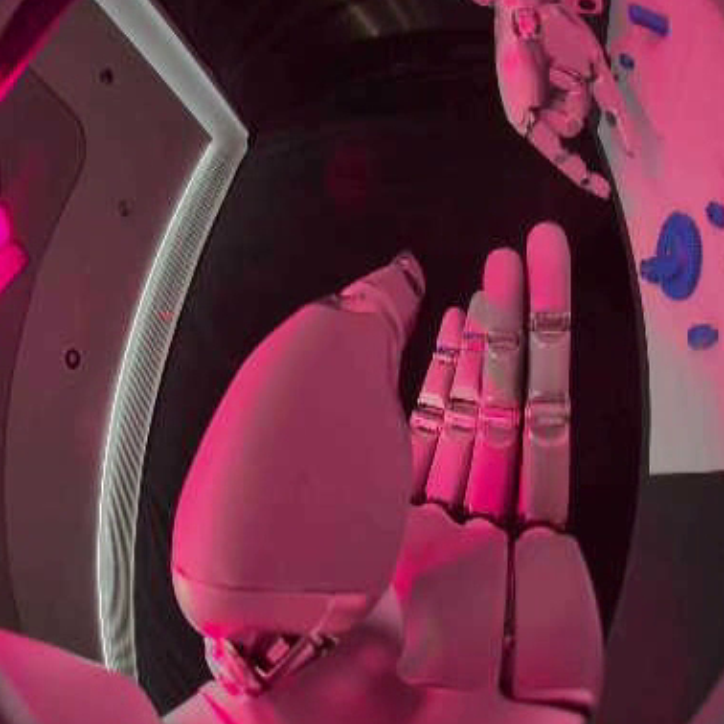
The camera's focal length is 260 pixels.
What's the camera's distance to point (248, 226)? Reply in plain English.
Roughly 114.1cm from the viewpoint.
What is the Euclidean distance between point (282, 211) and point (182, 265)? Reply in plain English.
66.8cm
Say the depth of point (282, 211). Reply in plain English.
I'd say 106.1cm.
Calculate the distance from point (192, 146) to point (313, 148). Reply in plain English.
The distance is about 84.5cm.
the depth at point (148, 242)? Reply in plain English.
It's about 106.9cm away.
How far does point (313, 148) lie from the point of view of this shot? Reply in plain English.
It's 109.3cm away.
